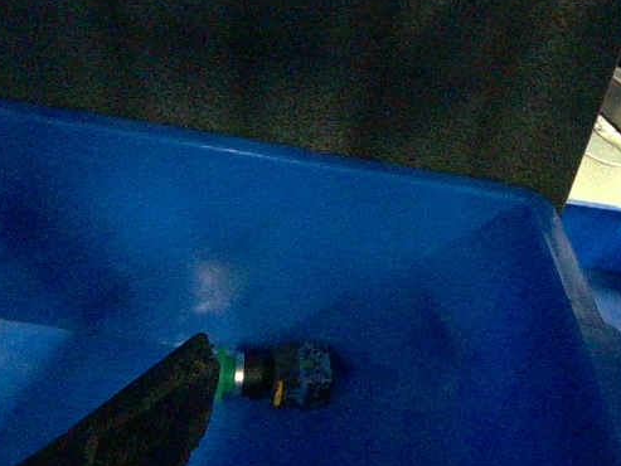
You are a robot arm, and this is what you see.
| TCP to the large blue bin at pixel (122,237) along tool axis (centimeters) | 20.0 |
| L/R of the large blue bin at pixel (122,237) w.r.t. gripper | left |
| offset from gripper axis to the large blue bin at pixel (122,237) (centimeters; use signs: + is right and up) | -17.5, -9.2 |
